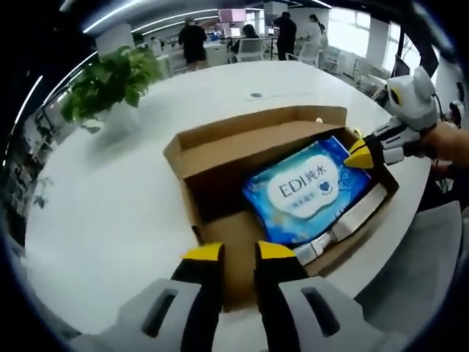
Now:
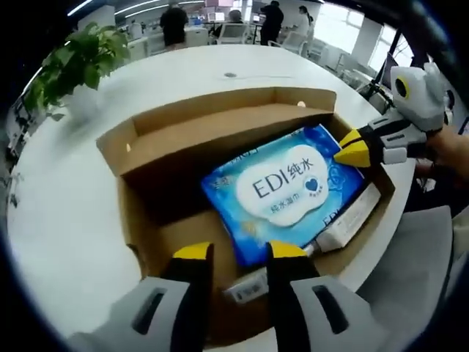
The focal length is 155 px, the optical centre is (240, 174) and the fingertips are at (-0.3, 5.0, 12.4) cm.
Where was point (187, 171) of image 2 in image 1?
[231, 178]
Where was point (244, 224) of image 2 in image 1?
[273, 216]
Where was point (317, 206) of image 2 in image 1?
[329, 203]
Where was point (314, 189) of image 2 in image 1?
[326, 189]
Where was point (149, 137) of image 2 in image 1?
[195, 151]
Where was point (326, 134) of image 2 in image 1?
[338, 144]
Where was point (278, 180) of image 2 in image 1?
[298, 184]
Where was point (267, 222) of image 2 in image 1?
[290, 215]
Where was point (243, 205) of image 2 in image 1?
[272, 203]
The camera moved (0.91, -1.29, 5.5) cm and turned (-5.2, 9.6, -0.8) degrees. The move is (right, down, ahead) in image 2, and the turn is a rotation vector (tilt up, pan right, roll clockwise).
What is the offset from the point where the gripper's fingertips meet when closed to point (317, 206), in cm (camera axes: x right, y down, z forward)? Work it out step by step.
Same point in image 1: (329, 203)
Lens distortion: too large to triangulate
Estimated depth ≈ 14.6 cm
Right of the camera ≈ 8.1 cm
Down from the camera ≈ 3.3 cm
Offset = (right, down, depth) - fingertips = (8.1, 3.3, 14.6) - (-0.3, 5.0, 12.4) = (8.4, -1.7, 2.2) cm
Between the fingers? no
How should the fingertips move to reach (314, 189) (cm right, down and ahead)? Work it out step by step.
Same point in image 1: (326, 189)
Lens distortion: too large to triangulate
Estimated depth ≈ 15.3 cm
Right of the camera ≈ 8.0 cm
Down from the camera ≈ 1.6 cm
Offset = (right, down, depth) - fingertips = (8.0, 1.6, 15.3) - (-0.3, 5.0, 12.4) = (8.3, -3.4, 2.9) cm
Between the fingers? no
